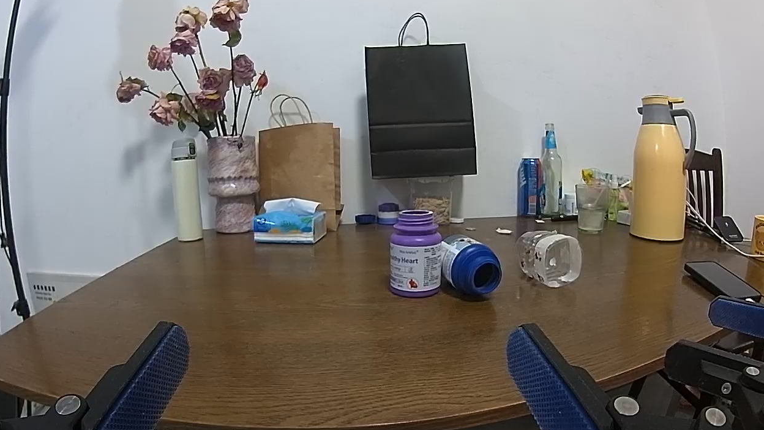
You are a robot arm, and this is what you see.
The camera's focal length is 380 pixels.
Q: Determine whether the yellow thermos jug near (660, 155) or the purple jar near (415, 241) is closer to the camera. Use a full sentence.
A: When the yellow thermos jug near (660, 155) and the purple jar near (415, 241) are compared by distance to the camera, the closer is the purple jar.
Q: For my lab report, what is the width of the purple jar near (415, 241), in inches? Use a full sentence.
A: The real width of the purple jar near (415, 241) is roughly 2.4 inches.
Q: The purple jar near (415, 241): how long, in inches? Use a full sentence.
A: The actual length of the purple jar near (415, 241) is close to 4.1 inches.
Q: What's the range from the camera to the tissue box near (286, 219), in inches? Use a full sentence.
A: The depth of the tissue box near (286, 219) is 30.5 inches.
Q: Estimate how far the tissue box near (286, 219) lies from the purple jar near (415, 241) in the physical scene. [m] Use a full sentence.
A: Measured point to point, the purple jar near (415, 241) and the tissue box near (286, 219) are 0.395 metres apart.
